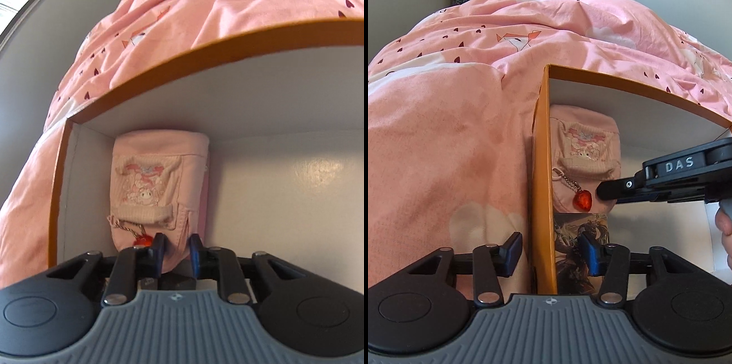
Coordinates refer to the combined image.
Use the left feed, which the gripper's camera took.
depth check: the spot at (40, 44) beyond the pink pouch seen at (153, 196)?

Yes

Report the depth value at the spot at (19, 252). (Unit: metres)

0.19 metres

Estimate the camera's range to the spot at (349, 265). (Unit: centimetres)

11 centimetres

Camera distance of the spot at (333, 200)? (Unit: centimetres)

13 centimetres

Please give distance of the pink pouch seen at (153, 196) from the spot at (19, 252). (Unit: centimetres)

19 centimetres

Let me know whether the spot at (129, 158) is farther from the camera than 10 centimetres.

Yes

